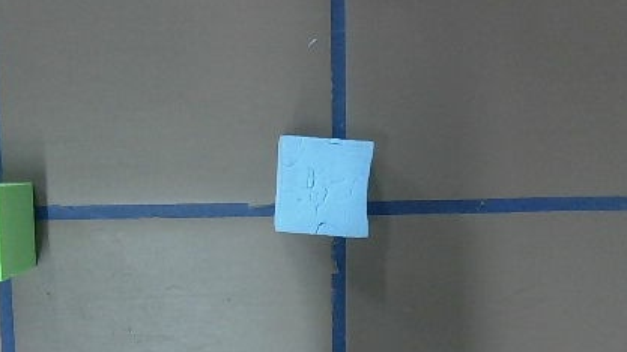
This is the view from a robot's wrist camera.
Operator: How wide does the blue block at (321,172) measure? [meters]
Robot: 0.055 m
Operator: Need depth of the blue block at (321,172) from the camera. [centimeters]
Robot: 43.1 cm
